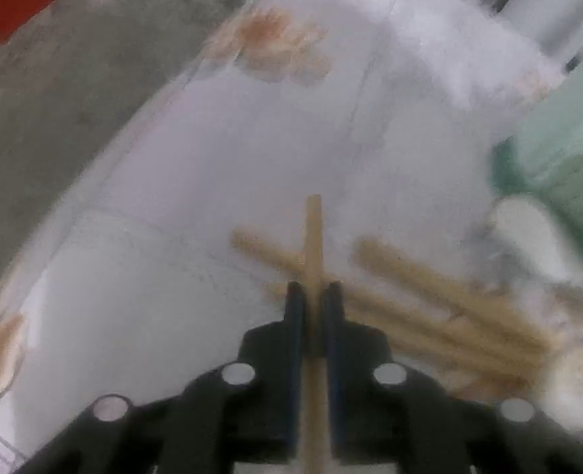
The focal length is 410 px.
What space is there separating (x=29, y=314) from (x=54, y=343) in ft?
0.056

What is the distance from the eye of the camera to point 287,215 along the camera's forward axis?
18.8cm

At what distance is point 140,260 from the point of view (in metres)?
0.152

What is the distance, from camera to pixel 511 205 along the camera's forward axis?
0.831 feet

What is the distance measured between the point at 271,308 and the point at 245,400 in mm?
81

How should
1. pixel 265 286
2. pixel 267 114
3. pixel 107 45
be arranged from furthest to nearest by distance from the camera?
pixel 107 45
pixel 267 114
pixel 265 286

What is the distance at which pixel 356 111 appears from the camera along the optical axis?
0.245 m

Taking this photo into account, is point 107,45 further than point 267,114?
Yes

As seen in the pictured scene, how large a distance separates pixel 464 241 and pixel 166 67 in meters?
0.830

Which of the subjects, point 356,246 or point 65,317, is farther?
point 356,246

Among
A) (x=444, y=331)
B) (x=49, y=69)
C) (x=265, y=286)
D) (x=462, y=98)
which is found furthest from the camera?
(x=49, y=69)

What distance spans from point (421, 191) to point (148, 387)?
7.11 inches

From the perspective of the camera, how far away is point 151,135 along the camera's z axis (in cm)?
18.8

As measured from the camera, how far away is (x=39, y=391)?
115 mm

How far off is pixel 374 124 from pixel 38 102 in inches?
28.93

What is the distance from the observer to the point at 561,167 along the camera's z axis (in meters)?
0.236

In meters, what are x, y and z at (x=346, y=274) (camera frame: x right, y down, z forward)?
(0.025, 0.017, 0.184)

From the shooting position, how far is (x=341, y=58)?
268 millimetres

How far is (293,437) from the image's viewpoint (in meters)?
0.075

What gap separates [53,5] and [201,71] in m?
0.940

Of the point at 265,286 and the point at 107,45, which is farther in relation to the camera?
the point at 107,45

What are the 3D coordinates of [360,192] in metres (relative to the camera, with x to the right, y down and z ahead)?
(0.036, -0.023, 0.213)

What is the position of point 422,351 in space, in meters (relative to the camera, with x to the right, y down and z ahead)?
(0.060, 0.054, 0.180)
